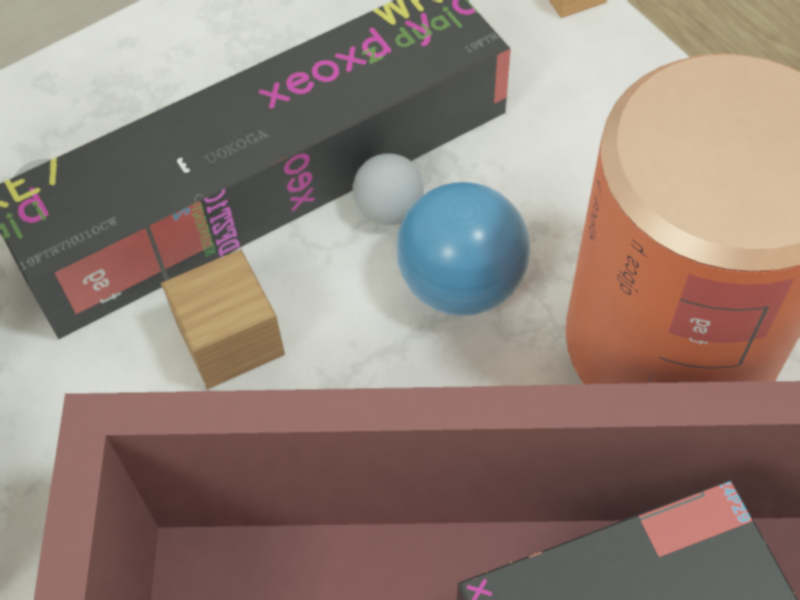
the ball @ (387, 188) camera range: 0.424 metres
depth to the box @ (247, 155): 0.414 metres
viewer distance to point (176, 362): 0.417 metres
